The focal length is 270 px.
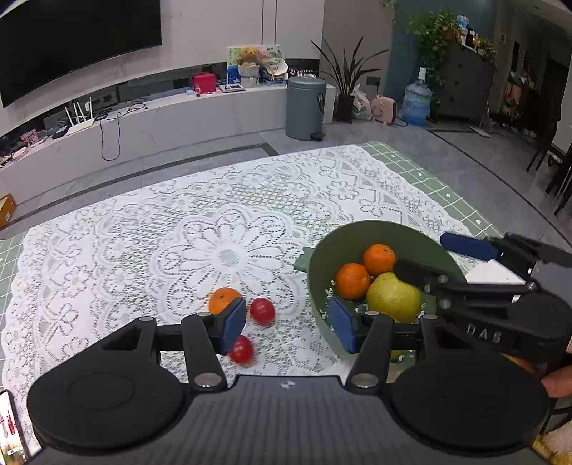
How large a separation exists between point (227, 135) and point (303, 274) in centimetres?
156.6

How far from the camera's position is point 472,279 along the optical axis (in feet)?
1.23

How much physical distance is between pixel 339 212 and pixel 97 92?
1.81 m

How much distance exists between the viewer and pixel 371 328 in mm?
91

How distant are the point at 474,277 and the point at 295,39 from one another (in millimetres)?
2016

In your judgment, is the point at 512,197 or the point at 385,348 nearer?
the point at 385,348

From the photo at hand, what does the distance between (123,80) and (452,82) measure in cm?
297.7

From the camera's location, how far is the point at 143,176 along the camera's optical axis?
134.5 cm

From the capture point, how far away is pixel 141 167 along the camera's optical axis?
1.41m

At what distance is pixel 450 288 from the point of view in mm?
137

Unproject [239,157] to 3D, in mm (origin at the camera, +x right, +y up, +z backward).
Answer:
(-279, 476, -1508)

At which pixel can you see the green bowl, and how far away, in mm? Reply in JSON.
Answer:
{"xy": [361, 233], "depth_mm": 342}

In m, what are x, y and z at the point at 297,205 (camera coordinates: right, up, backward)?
(0.019, 0.061, -0.493)

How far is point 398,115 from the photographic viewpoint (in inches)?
89.32

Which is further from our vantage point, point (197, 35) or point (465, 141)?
point (465, 141)

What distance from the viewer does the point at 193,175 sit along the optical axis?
22.24 inches

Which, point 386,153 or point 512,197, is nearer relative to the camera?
point 386,153

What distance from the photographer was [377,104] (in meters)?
2.04
